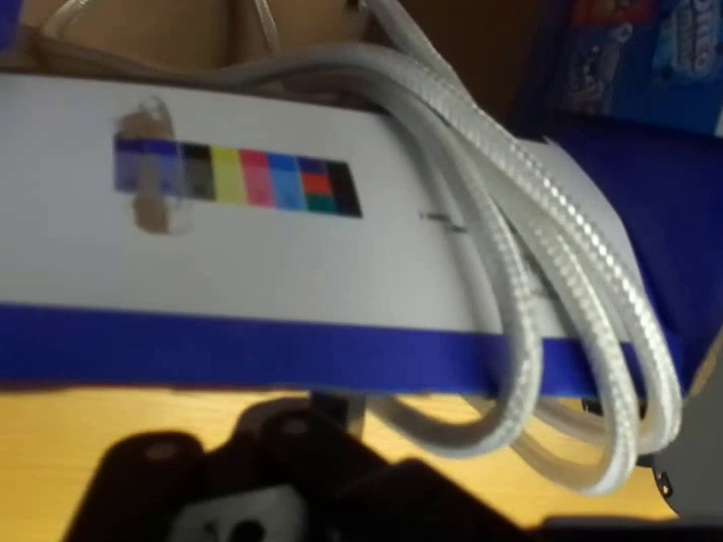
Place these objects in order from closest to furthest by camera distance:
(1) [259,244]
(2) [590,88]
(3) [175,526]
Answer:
(3) [175,526] < (1) [259,244] < (2) [590,88]

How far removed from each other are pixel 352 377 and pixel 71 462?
28.7 centimetres

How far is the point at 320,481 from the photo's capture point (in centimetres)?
10.2

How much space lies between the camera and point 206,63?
0.31 metres

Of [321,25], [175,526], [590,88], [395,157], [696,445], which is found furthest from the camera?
[696,445]

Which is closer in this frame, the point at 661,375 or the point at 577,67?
the point at 661,375

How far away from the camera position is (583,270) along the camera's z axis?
135 mm

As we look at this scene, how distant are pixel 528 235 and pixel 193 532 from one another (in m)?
0.07

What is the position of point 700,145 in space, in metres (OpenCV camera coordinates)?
(0.068, -0.025, 0.144)

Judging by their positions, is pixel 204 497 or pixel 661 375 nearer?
pixel 204 497

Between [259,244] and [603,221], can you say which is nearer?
[259,244]

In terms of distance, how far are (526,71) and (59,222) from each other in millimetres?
140

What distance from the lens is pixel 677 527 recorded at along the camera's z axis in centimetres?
9.4

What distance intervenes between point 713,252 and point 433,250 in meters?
0.06

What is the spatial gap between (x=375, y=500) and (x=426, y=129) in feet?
0.26

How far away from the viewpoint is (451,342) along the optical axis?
0.12 m

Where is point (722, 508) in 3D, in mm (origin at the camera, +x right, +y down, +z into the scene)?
(217, 144, 438)

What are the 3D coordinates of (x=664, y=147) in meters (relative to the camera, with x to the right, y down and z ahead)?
(0.064, -0.026, 0.152)

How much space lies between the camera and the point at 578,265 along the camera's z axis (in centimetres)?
13.4

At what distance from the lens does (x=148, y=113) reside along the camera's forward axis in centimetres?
12.9

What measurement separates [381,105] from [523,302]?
0.181 ft

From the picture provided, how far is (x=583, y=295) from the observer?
13.2 cm

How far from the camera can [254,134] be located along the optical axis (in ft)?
0.45
